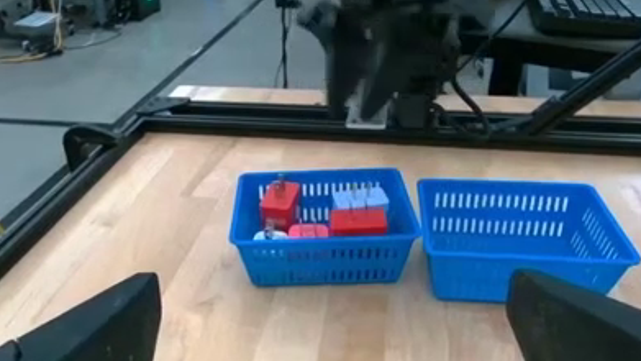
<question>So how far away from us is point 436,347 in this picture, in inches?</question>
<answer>~15.4 inches</answer>
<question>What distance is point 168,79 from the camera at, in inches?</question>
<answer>~131.3 inches</answer>
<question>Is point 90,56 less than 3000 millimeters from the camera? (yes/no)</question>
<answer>no</answer>
